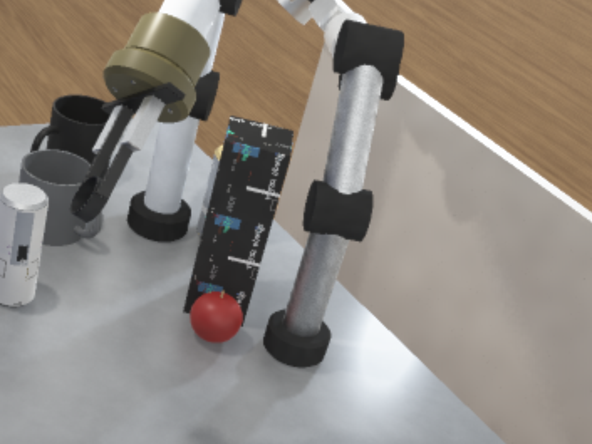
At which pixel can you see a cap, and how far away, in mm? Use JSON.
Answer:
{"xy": [88, 200], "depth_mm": 920}

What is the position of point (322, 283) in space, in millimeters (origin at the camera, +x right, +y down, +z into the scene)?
(29, 68, 1213)

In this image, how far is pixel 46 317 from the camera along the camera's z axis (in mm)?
1214

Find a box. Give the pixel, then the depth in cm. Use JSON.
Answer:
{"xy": [240, 210], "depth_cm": 122.0}

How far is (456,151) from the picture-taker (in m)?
1.646

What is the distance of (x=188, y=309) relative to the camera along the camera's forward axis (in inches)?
50.65

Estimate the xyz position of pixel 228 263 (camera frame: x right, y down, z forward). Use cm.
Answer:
(-7.6, 4.7, 125.4)

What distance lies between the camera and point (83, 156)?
1.411 m

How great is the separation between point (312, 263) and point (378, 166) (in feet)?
1.995

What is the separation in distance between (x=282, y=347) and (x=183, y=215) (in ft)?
0.861

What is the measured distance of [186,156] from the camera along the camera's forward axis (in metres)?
1.374

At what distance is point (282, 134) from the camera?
4.027ft

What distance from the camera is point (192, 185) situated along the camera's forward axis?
1.562 m

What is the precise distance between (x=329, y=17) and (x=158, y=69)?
1.845 feet

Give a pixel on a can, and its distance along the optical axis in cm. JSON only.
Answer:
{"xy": [17, 243], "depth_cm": 116.8}

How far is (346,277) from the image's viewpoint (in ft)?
6.160
